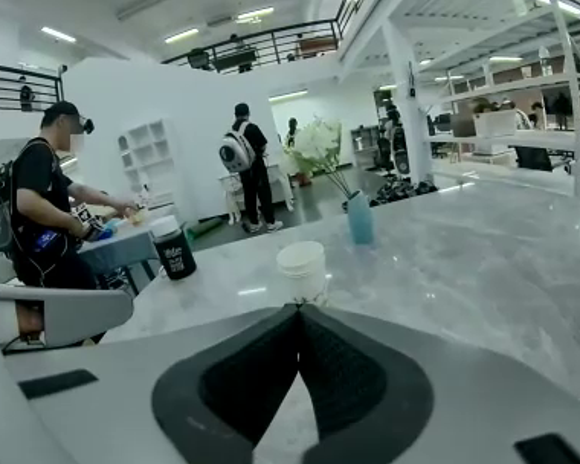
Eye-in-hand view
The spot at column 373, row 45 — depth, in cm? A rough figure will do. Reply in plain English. The spot at column 373, row 45 appears at a camera distance of 291 centimetres.
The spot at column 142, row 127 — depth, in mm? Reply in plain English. The spot at column 142, row 127 is at a depth of 3099 millimetres.
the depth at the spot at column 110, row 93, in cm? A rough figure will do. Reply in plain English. From the lens, the spot at column 110, row 93 is about 288 centimetres away.
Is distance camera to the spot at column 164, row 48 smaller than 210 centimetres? No.
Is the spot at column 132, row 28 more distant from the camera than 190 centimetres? Yes.
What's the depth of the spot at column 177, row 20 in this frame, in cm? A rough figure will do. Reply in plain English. From the lens, the spot at column 177, row 20 is about 369 centimetres away.
